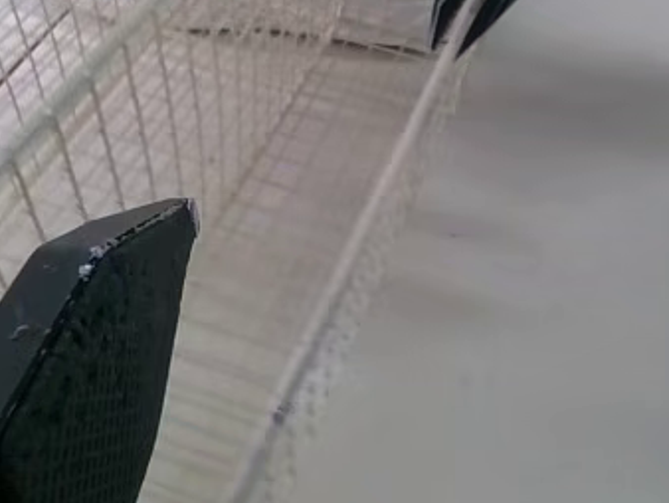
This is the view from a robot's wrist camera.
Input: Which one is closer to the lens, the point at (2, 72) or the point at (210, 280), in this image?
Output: The point at (210, 280)
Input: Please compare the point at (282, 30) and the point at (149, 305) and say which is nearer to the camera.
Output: The point at (149, 305)
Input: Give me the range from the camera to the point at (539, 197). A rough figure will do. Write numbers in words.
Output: Thirty-four centimetres
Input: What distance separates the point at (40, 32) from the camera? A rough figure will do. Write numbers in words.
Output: Thirty-eight centimetres
